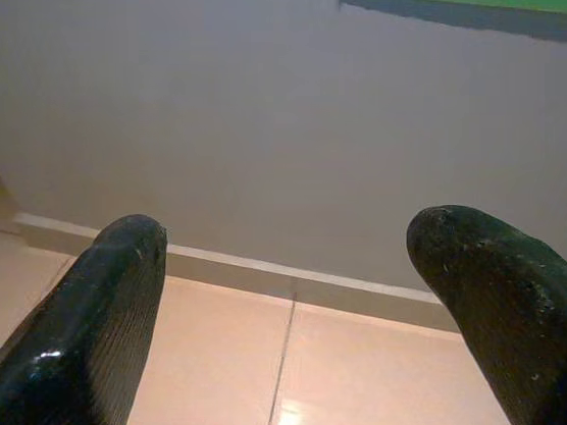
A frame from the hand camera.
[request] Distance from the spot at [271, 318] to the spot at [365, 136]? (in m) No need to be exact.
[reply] 0.46 m.
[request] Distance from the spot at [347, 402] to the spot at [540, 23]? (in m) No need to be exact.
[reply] 0.67 m.
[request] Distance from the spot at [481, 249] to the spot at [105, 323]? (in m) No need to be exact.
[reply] 0.07 m.
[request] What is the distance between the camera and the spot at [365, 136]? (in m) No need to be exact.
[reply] 0.57 m.
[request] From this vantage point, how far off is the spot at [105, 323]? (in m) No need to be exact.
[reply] 0.06 m.
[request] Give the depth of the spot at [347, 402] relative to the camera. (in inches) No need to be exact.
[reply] 30 in.
